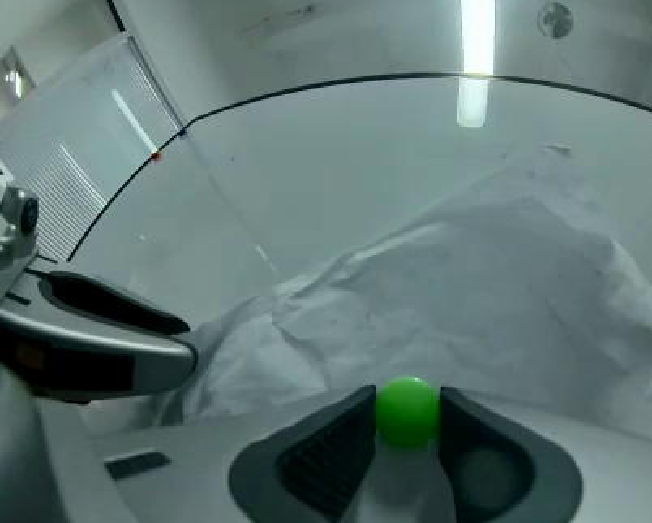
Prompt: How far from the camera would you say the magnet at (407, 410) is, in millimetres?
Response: 101 mm

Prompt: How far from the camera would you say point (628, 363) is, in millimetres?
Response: 52 mm

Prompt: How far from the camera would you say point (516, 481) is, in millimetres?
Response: 35 mm

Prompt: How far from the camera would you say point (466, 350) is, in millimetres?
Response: 98 mm

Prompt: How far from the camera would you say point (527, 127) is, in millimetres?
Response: 182 mm

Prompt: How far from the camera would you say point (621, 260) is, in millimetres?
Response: 76 mm

